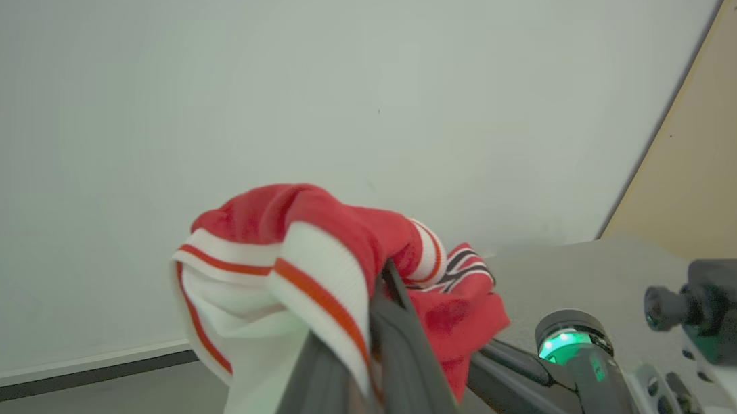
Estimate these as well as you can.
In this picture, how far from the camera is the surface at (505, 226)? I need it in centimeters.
About 114.1 centimetres from the camera.
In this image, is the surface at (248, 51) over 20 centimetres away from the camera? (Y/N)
Y
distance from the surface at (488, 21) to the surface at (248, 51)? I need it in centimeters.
Roughly 53.4 centimetres.
